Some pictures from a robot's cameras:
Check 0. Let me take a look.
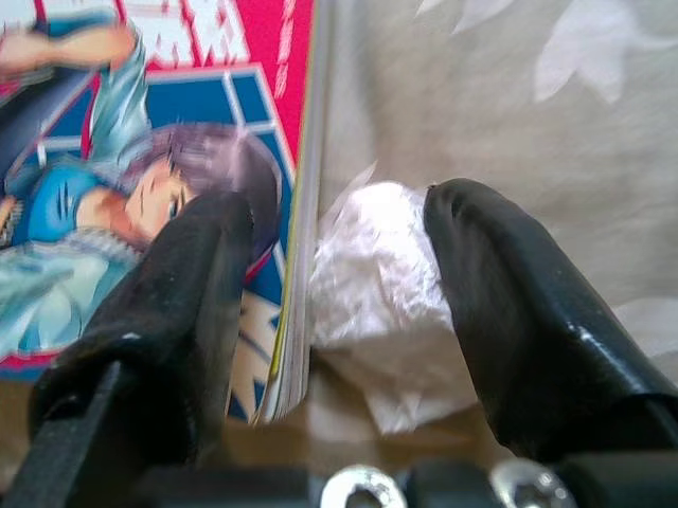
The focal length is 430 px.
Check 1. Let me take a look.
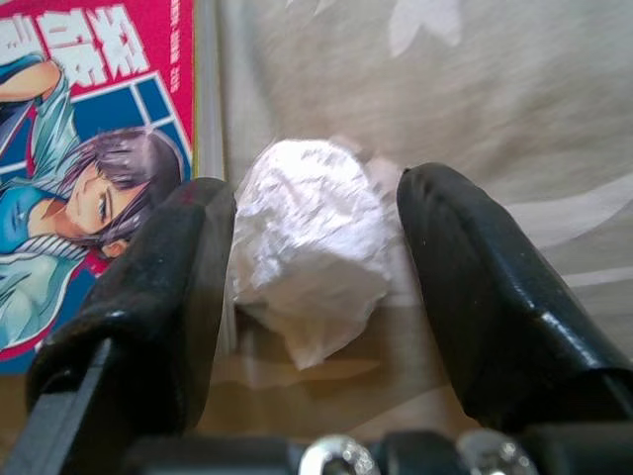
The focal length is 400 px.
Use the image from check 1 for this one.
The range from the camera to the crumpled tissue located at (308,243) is 9.2 centimetres.
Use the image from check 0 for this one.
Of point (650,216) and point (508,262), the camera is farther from point (650,216).
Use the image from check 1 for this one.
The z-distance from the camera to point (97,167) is 13.6 centimetres.
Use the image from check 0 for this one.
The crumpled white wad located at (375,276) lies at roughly 10.8 centimetres from the camera.
